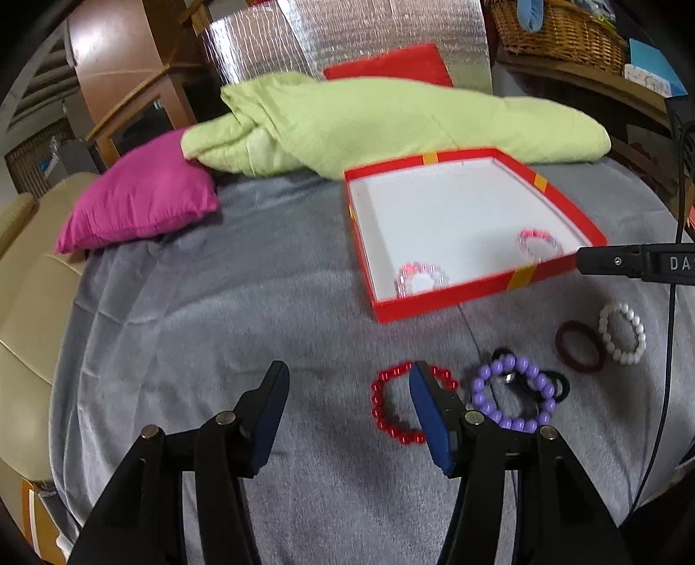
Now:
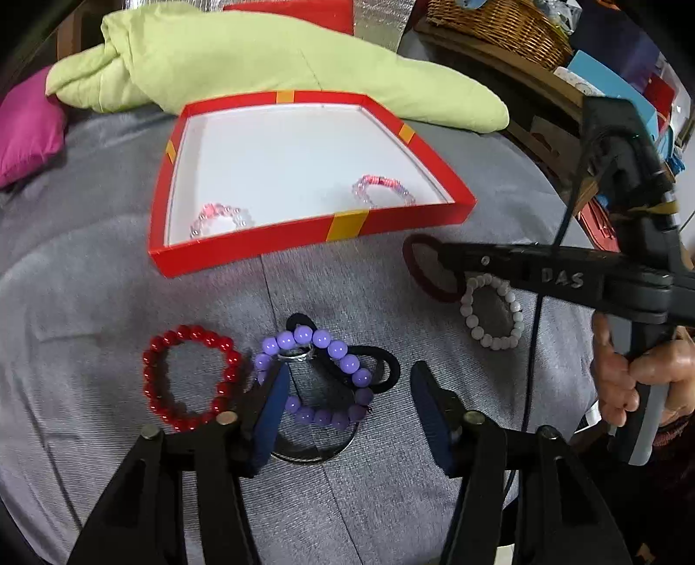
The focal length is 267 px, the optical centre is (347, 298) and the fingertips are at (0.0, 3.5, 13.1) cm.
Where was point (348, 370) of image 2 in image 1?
[539, 387]
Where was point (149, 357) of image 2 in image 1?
[377, 387]
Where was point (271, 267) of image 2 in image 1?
[469, 314]
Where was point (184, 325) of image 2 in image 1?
[408, 361]
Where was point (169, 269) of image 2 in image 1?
[386, 317]
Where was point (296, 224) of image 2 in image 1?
[486, 278]
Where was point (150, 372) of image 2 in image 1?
[378, 398]
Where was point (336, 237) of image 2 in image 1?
[514, 287]
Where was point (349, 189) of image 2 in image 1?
[513, 244]
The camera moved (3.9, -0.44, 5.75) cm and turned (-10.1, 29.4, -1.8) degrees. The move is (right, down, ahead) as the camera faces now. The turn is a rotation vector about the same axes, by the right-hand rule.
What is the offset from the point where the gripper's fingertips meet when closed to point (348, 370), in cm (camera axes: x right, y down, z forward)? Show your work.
Same point in image 1: (539, 387)
Lens distortion: too large to triangulate
Estimated depth ≈ 12.4 cm
Right of the camera ≈ 0.1 cm
Down from the camera ≈ 3.5 cm
Offset = (right, down, depth) − fingertips = (0.1, 3.5, 12.4) − (0.0, 3.5, 13.1) = (0.1, 0.0, -0.7) cm
Would the fingertips close on that exact spot? yes
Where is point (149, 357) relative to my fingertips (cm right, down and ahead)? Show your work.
Same point in image 1: (377, 387)
Lens distortion: too large to triangulate
Estimated depth ≈ 11.8 cm
Right of the camera ≈ -11.2 cm
Down from the camera ≈ 3.4 cm
Offset = (right, down, depth) − fingertips = (-11.2, 3.4, 11.8) − (0.0, 3.5, 13.1) = (-11.2, -0.1, -1.3) cm
Would the fingertips close on that exact spot? no
